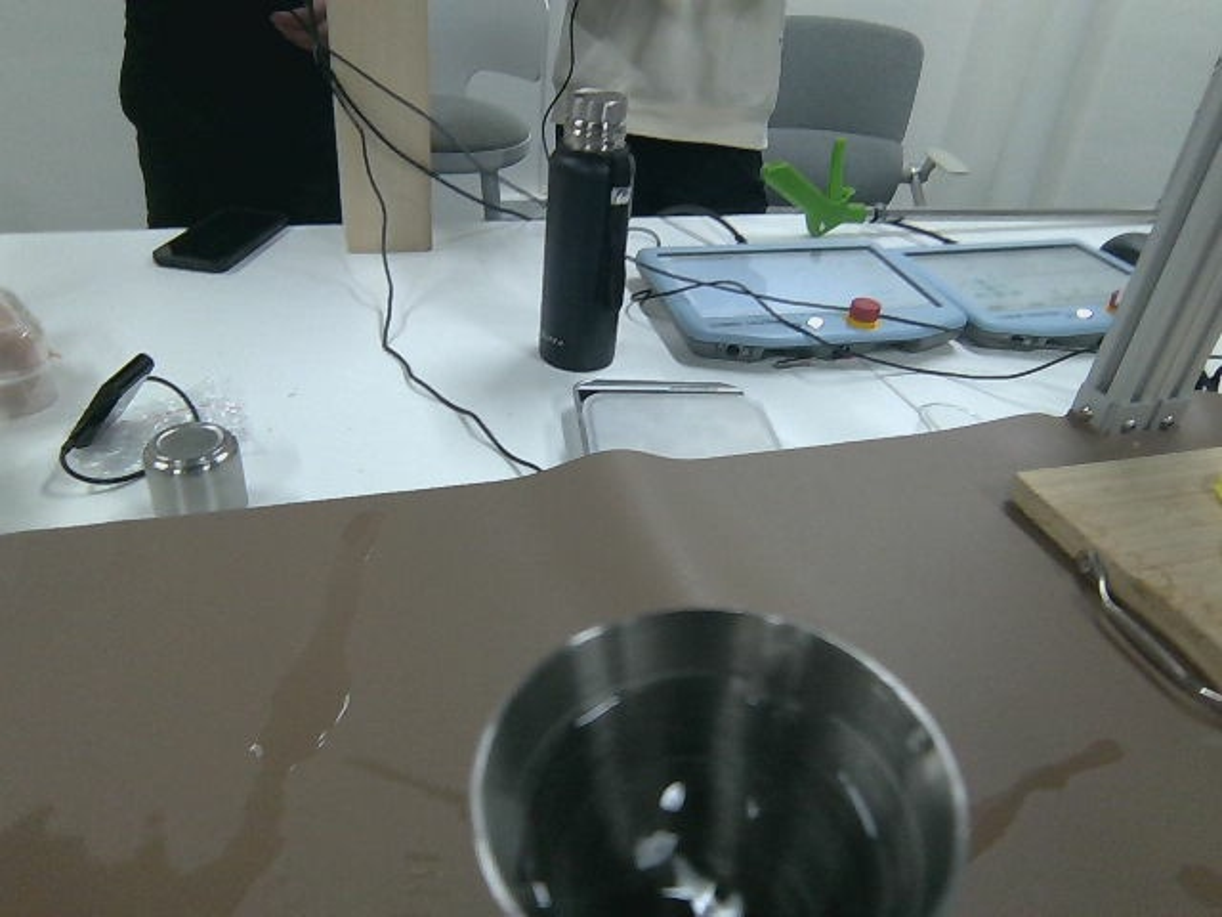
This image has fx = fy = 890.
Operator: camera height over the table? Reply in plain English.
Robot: The lens's height over the table is 28.1 cm.
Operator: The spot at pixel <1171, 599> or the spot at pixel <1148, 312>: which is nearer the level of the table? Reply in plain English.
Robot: Of the spot at pixel <1171, 599> and the spot at pixel <1148, 312>, the spot at pixel <1171, 599> is lower.
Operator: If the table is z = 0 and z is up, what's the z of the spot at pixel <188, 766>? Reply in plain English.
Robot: Relative to the table, the height of the spot at pixel <188, 766> is 0.0 cm.
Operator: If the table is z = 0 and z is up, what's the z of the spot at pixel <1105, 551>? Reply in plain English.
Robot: Measured up from the table, the spot at pixel <1105, 551> is at 1.5 cm.
